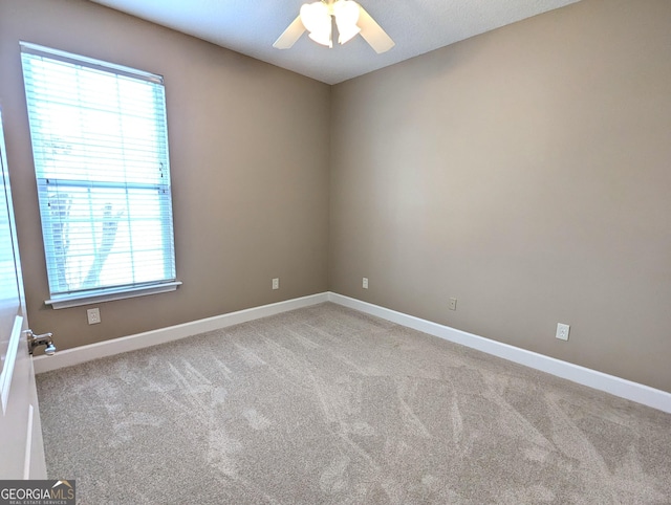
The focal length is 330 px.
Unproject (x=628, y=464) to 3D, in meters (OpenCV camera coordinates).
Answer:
(1.43, 1.04, 1.59)

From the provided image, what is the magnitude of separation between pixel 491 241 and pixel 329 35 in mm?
1957

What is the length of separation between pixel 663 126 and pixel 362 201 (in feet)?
7.85

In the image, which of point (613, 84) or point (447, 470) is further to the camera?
point (613, 84)

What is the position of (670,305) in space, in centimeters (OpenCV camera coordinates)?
(205, 32, 200)

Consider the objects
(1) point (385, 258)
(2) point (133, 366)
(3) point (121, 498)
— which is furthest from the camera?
(1) point (385, 258)

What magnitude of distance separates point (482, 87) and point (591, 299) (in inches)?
70.6

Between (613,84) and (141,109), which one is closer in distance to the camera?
(613,84)

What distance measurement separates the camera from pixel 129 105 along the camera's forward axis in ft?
8.22

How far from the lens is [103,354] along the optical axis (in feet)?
8.47

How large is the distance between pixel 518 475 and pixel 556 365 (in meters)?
1.23

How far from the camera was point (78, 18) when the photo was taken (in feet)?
7.37

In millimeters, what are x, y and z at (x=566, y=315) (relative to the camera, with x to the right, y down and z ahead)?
(1693, 464, 2393)

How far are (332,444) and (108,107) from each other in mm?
2751

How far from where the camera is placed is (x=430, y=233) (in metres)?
3.10

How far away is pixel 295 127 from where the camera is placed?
3.56m

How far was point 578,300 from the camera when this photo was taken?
7.66ft

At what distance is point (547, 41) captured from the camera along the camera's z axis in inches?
90.0

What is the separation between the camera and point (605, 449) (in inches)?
66.4

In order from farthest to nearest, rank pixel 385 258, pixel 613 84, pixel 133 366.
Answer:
pixel 385 258
pixel 133 366
pixel 613 84

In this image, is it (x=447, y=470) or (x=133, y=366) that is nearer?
(x=447, y=470)

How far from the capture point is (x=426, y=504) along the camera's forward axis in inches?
53.9

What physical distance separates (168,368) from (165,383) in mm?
228
